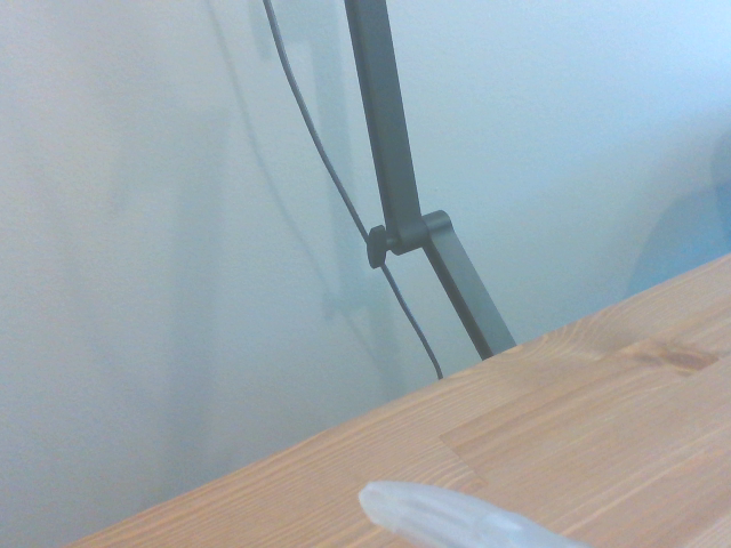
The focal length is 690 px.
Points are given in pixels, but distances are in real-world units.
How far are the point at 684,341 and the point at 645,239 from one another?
0.660m

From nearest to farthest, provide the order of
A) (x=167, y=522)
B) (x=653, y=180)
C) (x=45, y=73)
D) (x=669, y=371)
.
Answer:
(x=167, y=522)
(x=669, y=371)
(x=45, y=73)
(x=653, y=180)

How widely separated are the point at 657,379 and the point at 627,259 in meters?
0.690

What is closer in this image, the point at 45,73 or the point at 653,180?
the point at 45,73

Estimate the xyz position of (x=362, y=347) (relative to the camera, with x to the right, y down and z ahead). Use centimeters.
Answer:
(0.1, 8.6, 90.4)

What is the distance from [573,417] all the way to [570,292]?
672 mm

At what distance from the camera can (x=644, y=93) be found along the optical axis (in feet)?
3.200

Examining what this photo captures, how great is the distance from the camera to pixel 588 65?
91.0 centimetres

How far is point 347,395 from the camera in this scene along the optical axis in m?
0.919

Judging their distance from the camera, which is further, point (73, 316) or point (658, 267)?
point (658, 267)

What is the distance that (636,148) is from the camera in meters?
1.010

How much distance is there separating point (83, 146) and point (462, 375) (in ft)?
1.434

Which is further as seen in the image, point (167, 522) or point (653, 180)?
point (653, 180)

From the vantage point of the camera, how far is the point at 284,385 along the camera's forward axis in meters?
0.865

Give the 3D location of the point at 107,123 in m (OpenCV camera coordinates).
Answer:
(-0.245, -0.153, 0.672)

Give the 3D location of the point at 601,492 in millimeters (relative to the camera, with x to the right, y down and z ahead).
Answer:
(125, 110, 364)

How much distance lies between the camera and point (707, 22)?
3.218 feet

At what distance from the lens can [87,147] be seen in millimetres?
670

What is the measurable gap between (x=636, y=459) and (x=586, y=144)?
66.3cm

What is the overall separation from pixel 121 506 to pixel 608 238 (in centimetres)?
76.8

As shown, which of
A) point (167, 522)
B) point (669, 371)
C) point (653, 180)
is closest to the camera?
point (167, 522)

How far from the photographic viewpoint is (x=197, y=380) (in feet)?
2.633

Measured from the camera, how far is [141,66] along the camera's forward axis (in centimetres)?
67.0
